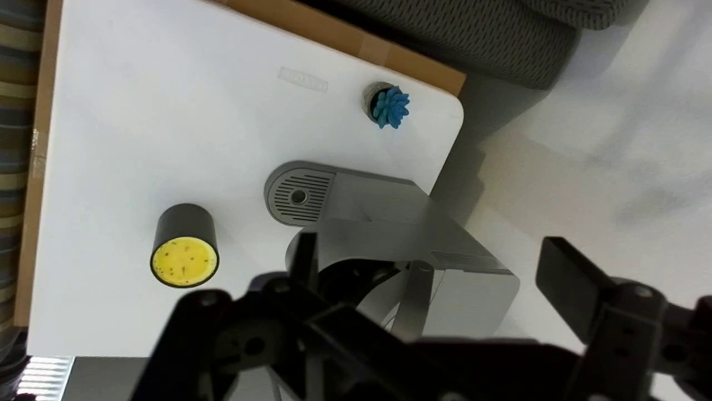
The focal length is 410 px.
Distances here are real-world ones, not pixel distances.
measured distance point <265, 18> to point <235, 151>	19.4 cm
depth at point <435, 32>	69.4 cm
viewer distance to point <194, 75>	54.8 cm
camera-to-point <265, 18> distance	57.4 cm
point <437, 67> vs point <235, 151> farther	point <437, 67>
